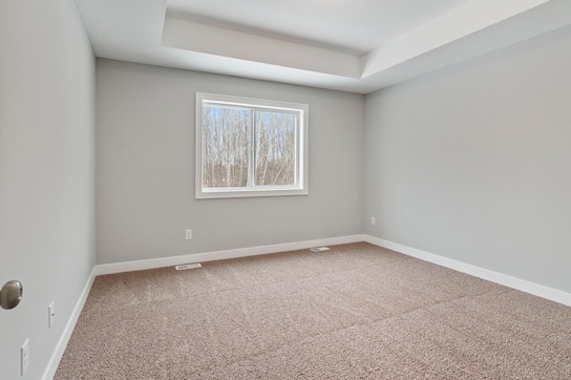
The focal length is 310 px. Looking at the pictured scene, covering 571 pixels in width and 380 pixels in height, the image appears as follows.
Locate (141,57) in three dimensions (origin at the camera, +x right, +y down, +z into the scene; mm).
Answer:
(-1521, -1399, 3124)

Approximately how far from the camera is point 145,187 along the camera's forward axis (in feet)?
11.2

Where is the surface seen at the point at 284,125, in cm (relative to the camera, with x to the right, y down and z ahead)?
(-1, -93, 432)

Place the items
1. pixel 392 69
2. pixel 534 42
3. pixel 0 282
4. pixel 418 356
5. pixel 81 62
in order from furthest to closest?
pixel 392 69 > pixel 534 42 > pixel 81 62 > pixel 418 356 > pixel 0 282

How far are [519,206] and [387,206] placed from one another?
1.64 meters

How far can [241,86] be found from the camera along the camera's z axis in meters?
3.86

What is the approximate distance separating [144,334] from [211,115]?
2.59 metres

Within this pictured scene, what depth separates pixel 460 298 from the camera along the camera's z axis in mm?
2767

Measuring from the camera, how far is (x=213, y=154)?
3.87 m

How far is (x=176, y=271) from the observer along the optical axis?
338cm

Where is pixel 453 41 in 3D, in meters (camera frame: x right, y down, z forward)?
(1.54, -1.37, 2.79)

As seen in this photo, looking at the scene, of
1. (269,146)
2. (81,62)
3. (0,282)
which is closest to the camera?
(0,282)

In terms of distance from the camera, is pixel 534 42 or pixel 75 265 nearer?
pixel 75 265

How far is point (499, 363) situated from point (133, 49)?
381 cm

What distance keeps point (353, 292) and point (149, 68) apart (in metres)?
3.21

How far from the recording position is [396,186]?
4.30 m

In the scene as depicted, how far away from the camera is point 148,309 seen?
2.48 meters

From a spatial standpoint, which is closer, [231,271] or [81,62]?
[81,62]

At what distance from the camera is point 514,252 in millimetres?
3045

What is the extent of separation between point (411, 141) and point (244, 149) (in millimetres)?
2223

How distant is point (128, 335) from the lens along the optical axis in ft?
6.84

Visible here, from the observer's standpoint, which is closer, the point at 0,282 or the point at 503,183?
the point at 0,282

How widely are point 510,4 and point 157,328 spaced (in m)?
3.60
